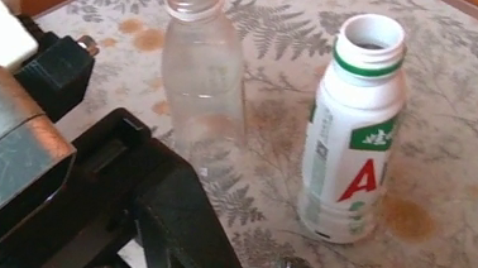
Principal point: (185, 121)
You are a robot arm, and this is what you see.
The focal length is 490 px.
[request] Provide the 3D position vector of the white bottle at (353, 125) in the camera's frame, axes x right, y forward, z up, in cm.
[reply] (10.3, 30.2, -0.3)
